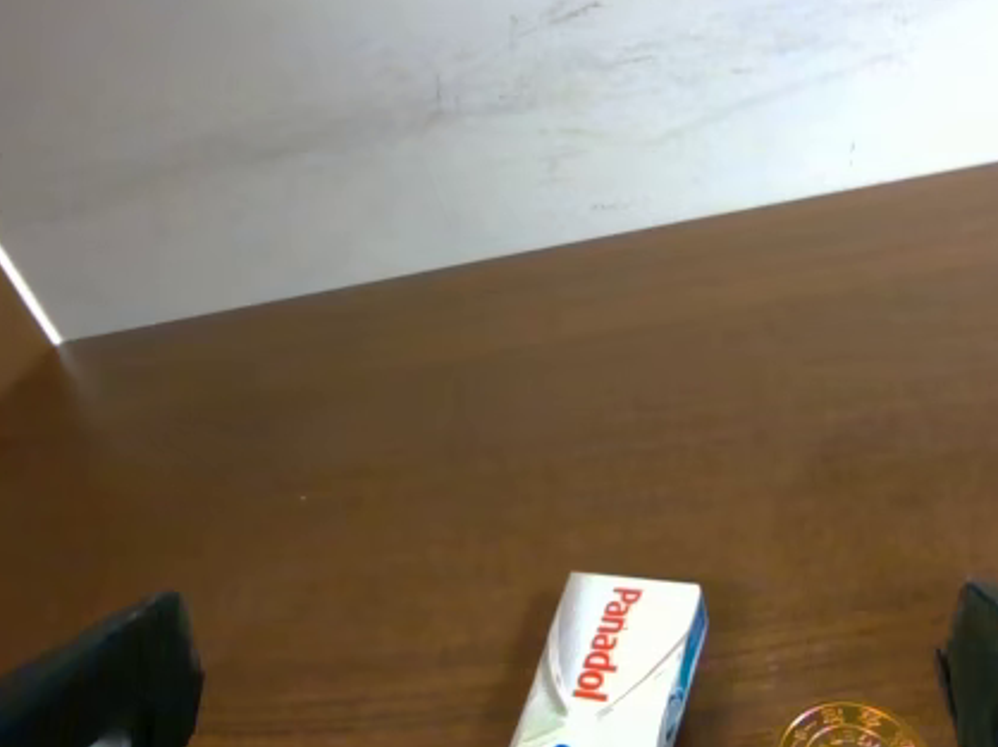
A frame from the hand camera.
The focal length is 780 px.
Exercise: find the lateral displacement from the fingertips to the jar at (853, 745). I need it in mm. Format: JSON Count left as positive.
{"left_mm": -68}

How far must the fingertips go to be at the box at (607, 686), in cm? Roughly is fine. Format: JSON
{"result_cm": 16}

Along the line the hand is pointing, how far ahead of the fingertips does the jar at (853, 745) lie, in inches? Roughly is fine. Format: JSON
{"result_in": 2}

